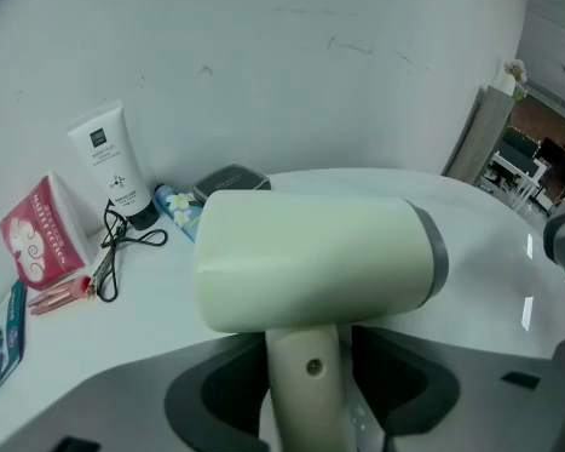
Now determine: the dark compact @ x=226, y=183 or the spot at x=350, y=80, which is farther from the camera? the spot at x=350, y=80
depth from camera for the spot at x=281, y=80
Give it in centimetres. 18.9 centimetres
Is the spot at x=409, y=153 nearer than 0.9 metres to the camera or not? yep
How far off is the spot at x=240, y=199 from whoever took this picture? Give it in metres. 0.078 metres
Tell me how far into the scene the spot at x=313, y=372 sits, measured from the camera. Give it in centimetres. 6.3 centimetres
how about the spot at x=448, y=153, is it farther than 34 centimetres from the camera yep
